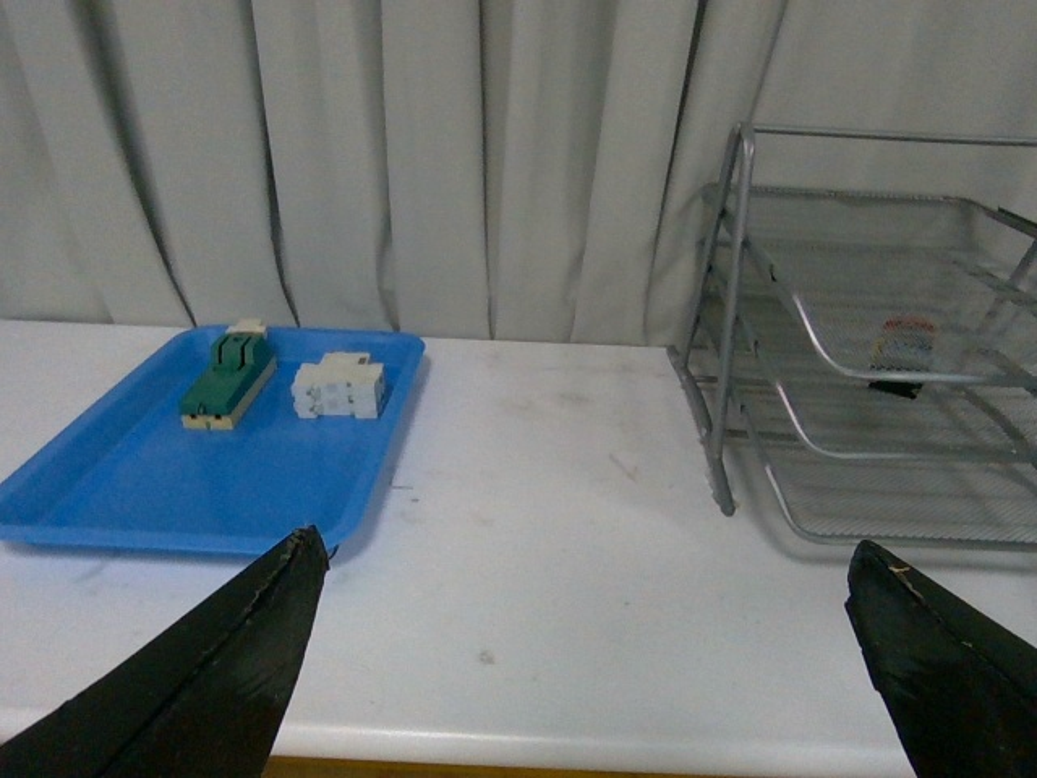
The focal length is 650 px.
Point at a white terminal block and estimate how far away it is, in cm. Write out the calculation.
Position in the image: (337, 389)
Edge pixels: (292, 385), (384, 385)
Size in the image = 384 - 292 = 92 px
Actual size: about 8.3 cm
Distance from the camera = focal length * actual size / size in the image = 650 * 8.3 / 92 = 58.6 cm
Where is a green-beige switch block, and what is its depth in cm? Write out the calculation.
Position in the image: (227, 378)
Edge pixels: (207, 367), (256, 395)
Size in the image = sqrt((256 - 207)^2 + (395 - 367)^2) = 56 px
Actual size: about 5.4 cm
Distance from the camera = focal length * actual size / size in the image = 650 * 5.4 / 56 = 62.7 cm
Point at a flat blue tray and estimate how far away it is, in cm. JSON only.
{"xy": [98, 485], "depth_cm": 51.1}
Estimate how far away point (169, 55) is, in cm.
58.3
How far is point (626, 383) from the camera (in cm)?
68.2
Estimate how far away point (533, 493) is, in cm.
52.2
